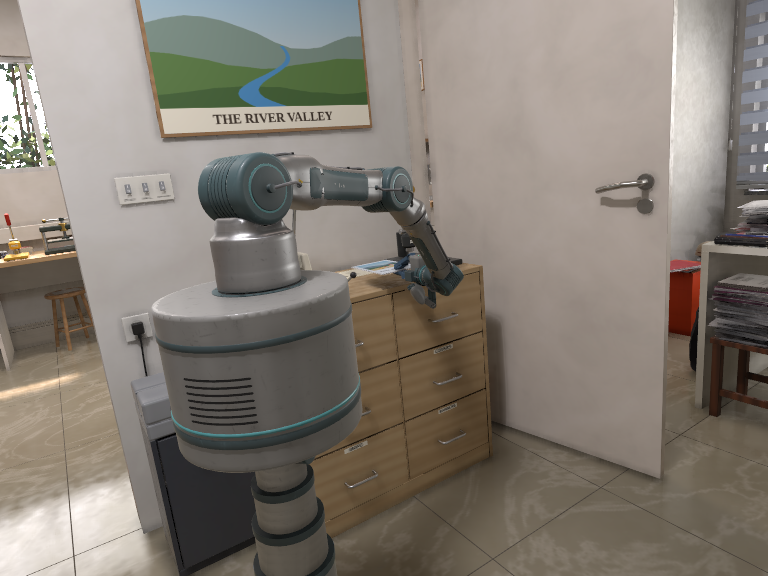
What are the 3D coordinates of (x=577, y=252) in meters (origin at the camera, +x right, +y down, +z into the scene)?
(0.711, -0.131, 1.880)

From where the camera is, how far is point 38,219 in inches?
169.72

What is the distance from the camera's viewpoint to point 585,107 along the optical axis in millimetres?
1742

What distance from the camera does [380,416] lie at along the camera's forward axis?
175.8 cm

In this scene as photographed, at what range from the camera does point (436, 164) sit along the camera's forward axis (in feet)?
7.452

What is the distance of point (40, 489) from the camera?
218.9cm

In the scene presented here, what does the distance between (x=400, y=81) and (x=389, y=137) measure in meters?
0.239

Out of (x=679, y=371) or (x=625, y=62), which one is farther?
(x=679, y=371)

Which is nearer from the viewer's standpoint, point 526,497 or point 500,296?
point 526,497

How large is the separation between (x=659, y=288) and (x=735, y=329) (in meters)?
0.662

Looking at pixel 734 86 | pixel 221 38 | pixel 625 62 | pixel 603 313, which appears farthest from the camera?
pixel 734 86

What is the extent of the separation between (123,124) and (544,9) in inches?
57.48

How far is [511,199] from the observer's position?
2033 mm

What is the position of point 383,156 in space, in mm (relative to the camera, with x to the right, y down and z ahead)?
(-2, -558, 2169)

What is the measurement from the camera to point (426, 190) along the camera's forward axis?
231.6 centimetres

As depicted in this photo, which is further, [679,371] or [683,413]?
[679,371]

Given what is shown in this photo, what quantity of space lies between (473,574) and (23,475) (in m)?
2.061

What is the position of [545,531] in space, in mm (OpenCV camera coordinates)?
(523, 788, 1655)

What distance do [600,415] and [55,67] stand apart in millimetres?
2177

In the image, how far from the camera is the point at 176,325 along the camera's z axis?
0.776 m

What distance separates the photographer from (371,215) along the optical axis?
2.176 metres

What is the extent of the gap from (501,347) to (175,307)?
1.658 metres

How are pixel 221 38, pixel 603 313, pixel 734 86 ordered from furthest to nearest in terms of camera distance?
1. pixel 734 86
2. pixel 603 313
3. pixel 221 38
